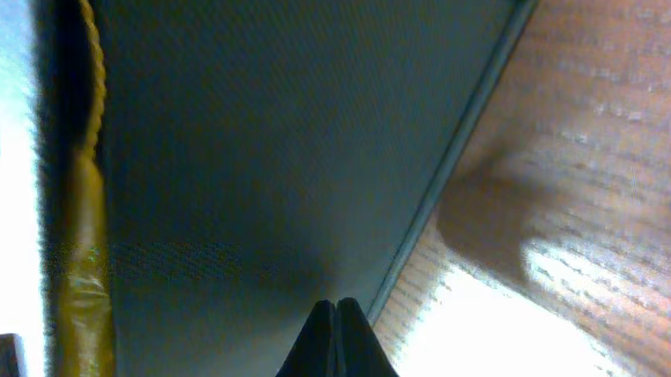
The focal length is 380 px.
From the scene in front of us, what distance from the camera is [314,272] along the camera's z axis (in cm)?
9.1

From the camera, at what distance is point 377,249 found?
0.337 feet

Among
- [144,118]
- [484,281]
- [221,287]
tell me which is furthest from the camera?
[484,281]

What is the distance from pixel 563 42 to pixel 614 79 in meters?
0.012

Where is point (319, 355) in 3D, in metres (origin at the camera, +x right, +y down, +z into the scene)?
(-0.003, 0.030, 0.067)

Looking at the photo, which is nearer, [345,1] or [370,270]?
[345,1]

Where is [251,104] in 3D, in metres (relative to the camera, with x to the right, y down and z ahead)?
(-0.014, -0.014, 0.061)

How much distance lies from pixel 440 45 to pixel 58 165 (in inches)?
2.70

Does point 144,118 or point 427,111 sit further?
point 427,111

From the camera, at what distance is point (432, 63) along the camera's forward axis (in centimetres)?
7.7

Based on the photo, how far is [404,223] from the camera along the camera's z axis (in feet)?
0.340

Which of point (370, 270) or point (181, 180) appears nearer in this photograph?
point (181, 180)

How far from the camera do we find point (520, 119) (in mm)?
83

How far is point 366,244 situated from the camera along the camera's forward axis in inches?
3.88

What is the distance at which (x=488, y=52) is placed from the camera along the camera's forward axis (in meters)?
0.082

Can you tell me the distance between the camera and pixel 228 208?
0.223ft

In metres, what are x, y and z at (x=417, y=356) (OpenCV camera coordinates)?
(0.026, 0.053, 0.118)

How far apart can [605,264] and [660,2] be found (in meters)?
0.048

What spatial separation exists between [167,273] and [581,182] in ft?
0.271

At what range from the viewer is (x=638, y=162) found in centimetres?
6.9

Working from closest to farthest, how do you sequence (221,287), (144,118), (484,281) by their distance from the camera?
(144,118), (221,287), (484,281)

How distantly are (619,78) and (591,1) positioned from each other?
0.051 ft

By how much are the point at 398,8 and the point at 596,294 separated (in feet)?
0.230
